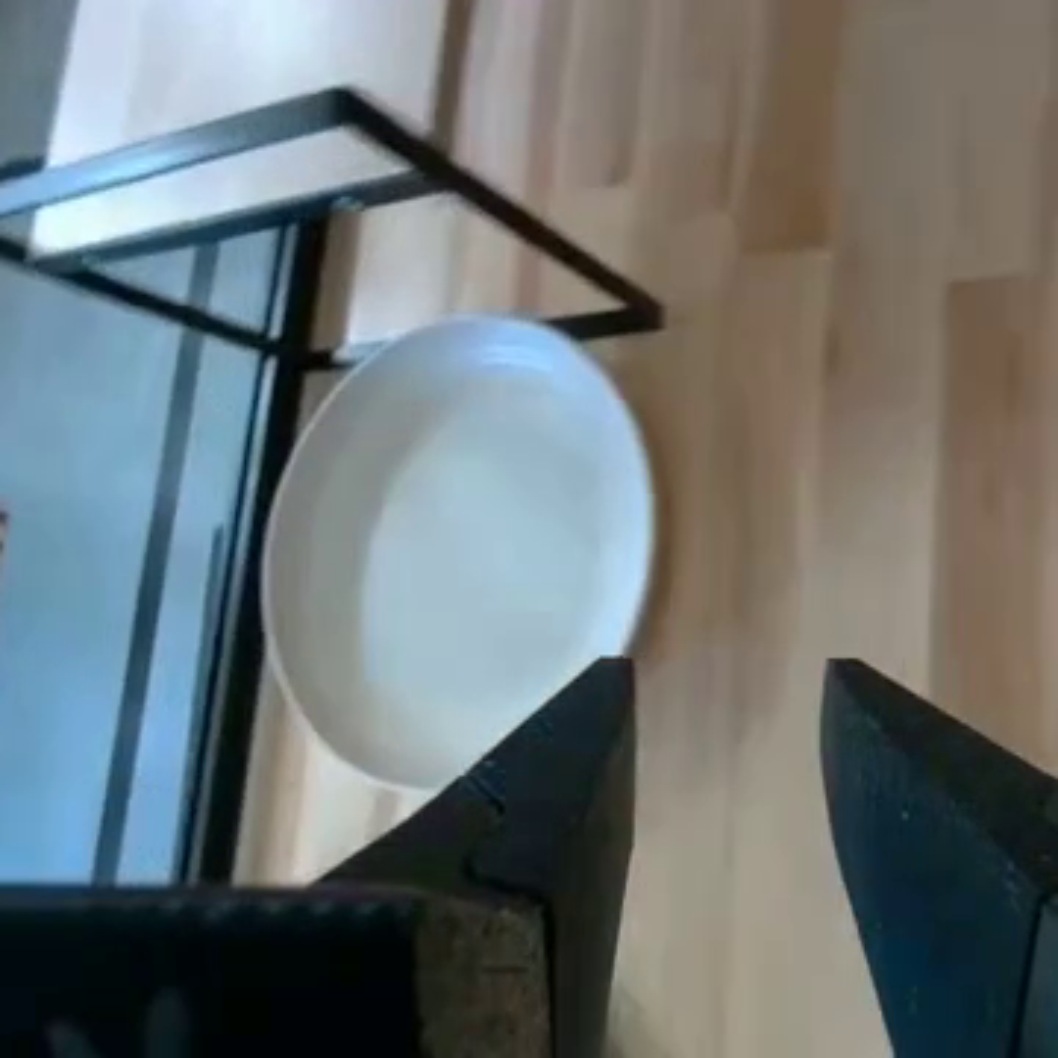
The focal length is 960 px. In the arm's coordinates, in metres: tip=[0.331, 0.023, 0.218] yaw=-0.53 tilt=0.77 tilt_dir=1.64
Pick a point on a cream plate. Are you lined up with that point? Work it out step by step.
Cream plate: at (465, 545)
Where the gripper would land if lowered straight down: (1029, 759)
Error right in the picture ~ -0.225 m
Error up in the picture ~ 0.097 m
Picture right, in the arm's axes = (cos(yaw), sin(yaw)) = (cos(-0.53), sin(-0.53)) = (0.863, -0.506)
Picture up, in the arm's axes = (-sin(yaw), cos(yaw)) = (0.506, 0.863)
Move = error right * picture right + error up * picture up = -0.225 * (0.863, -0.506) + 0.097 * (0.506, 0.863) = (-0.145, 0.198) m
New position = tip + move = (0.331, 0.023) + (-0.145, 0.198) = (0.186, 0.221) m
Distance to move = sqrt((-0.145)**2 + 0.198**2) = 0.245 m
Lined up (within 0.02 m)? 0.245 >= 0.02, so no
